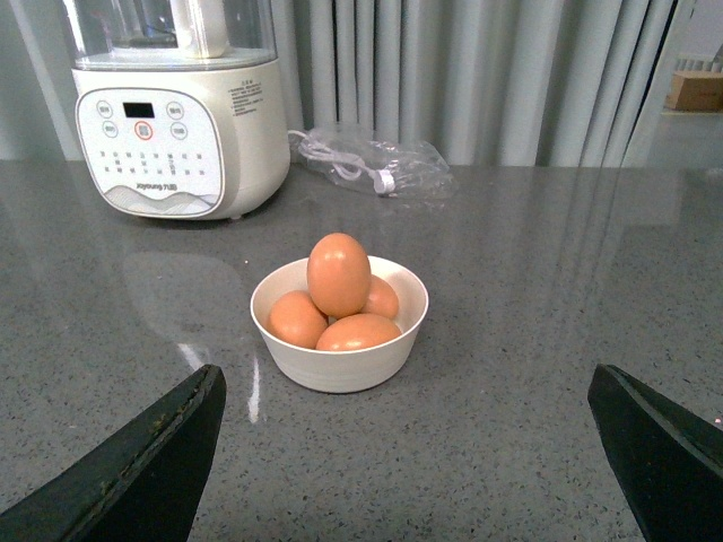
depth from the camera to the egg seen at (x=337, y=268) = 0.28 metres.
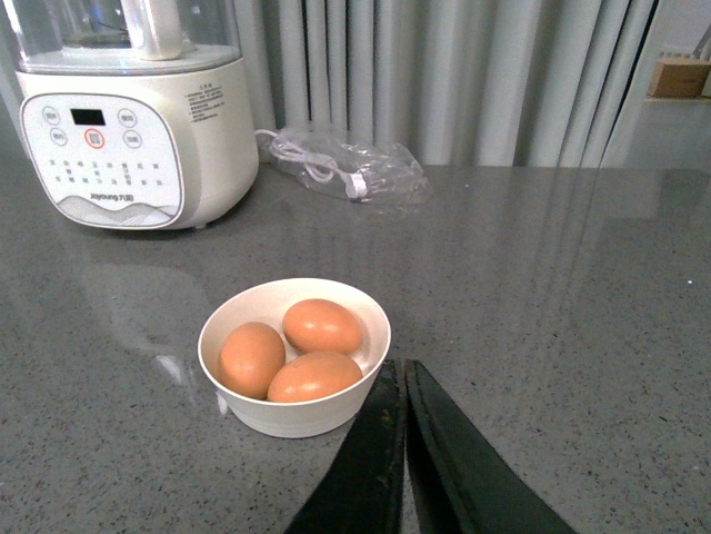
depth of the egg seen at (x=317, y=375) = 0.25 metres.
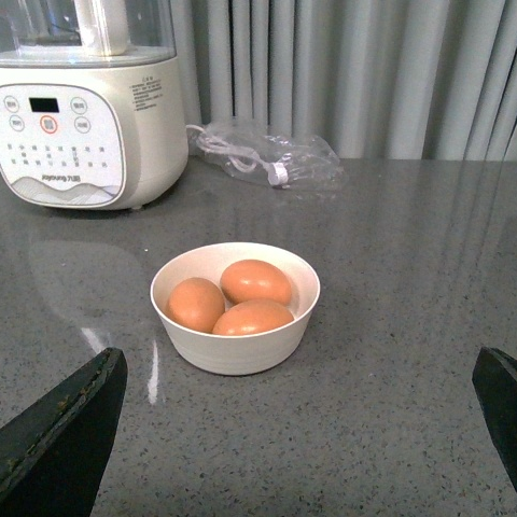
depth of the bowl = 0.27 metres.
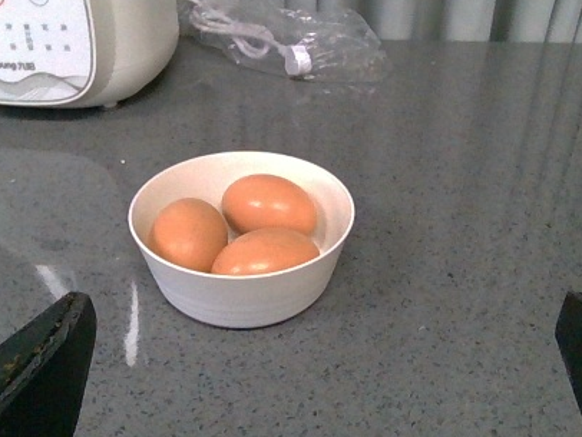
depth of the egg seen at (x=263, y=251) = 0.28 metres.
